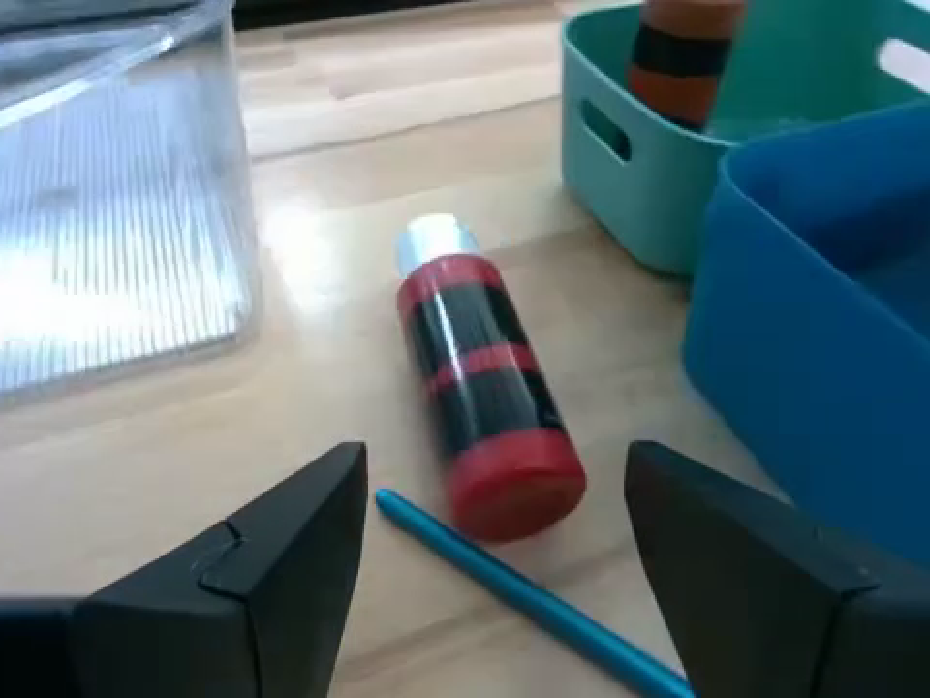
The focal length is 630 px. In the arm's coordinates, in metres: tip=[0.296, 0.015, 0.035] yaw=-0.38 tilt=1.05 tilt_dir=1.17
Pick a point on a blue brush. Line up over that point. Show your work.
Blue brush: at (539, 600)
Spot straight below the gripper: (477, 577)
Gap right in the image ≈ 0.014 m
Gap up in the image ≈ -0.005 m
Image right, in the arm's axes = (cos(yaw), sin(yaw)) = (cos(-0.38), sin(-0.38)) = (0.929, -0.371)
Image up, in the arm's axes = (-sin(yaw), cos(yaw)) = (0.371, 0.929)
Move = gap right × image right + gap up × image up = 0.014 × (0.929, -0.371) + (-0.005) × (0.371, 0.929) = (0.011, -0.010) m
Goal = tip + move = (0.296, 0.015) + (0.011, -0.010) = (0.307, 0.005) m
Length of the move = √(0.011² + (-0.010)²) = 0.015 m
Lined up before the move (within 0.02 m)? 0.015 < 0.02, so yes
